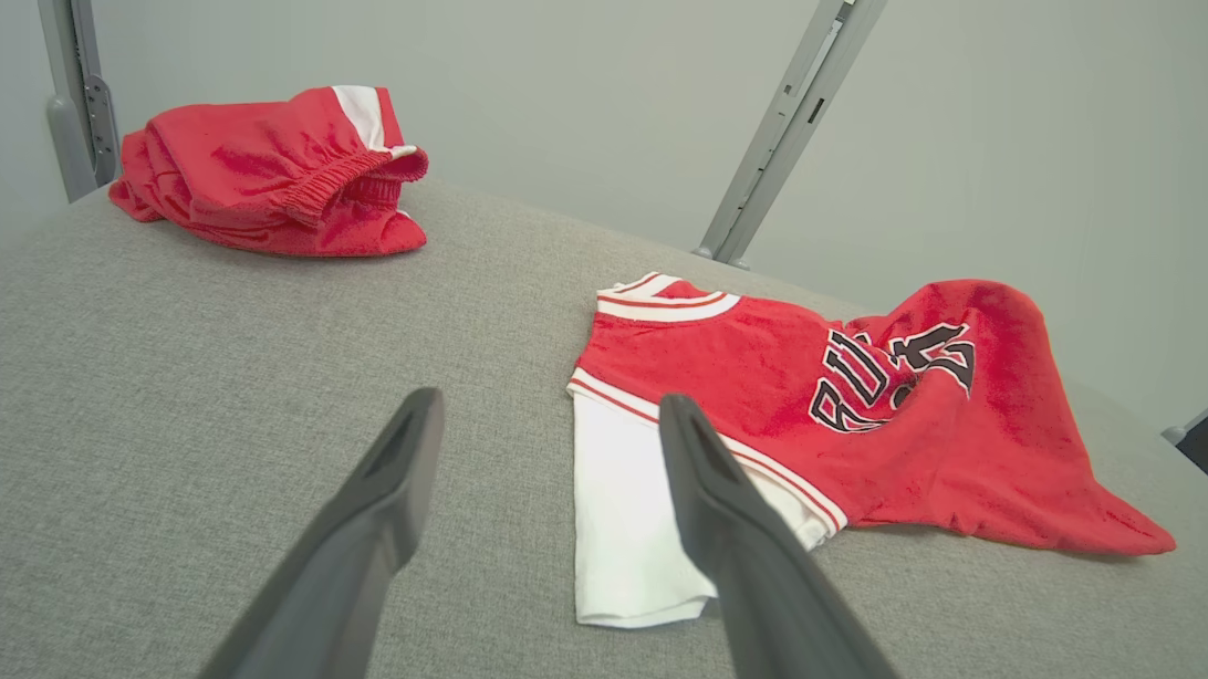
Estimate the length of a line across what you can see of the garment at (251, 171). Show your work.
True span ≈ 18.4 cm
Endpoints: (124, 171), (425, 171)
Apparent span = 425 − 124 = 301 px
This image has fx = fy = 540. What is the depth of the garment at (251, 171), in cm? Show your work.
Distance = focal length × true span ÷ apparent span = 540 × 18.4 ÷ 301 = 33.0 cm
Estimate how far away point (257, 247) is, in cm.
31.5
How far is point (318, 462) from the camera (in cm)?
23.6
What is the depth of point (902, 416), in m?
0.311
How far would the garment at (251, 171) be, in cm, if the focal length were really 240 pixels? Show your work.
Distance = focal length × true span ÷ apparent span = 240 × 18.4 ÷ 301 = 14.7 cm
